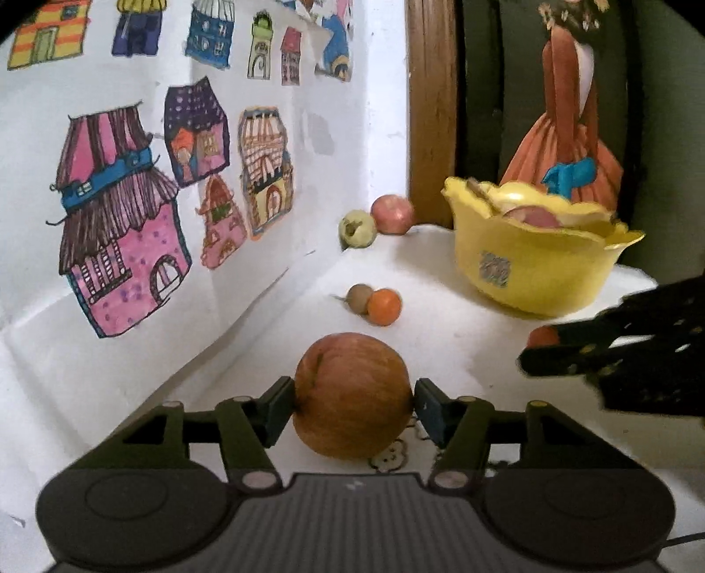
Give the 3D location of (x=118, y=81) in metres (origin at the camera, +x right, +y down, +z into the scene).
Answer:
(-0.114, -0.108, 0.098)

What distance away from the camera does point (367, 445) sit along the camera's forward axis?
120 millimetres

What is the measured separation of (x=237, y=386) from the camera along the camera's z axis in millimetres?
215

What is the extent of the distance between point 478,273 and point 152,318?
267 mm

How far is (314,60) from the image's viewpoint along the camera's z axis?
0.900 ft

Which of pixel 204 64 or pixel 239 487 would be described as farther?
pixel 204 64

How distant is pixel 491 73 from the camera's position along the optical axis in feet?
1.848

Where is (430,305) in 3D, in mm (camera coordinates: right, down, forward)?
(74, 0, 313)

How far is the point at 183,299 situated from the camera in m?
0.173

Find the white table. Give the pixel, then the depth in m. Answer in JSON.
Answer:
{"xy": [462, 335], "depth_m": 0.269}

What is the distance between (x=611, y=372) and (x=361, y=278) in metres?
0.284

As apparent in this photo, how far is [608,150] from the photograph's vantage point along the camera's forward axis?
0.720 metres

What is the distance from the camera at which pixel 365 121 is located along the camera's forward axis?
465 mm

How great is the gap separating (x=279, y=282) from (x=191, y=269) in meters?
0.123

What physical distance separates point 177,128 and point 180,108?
1.3 cm

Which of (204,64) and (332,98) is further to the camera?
(332,98)

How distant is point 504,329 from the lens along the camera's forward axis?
0.900 feet

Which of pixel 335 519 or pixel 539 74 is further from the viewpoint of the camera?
pixel 539 74

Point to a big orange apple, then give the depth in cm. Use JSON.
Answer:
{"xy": [352, 396], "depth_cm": 11.4}
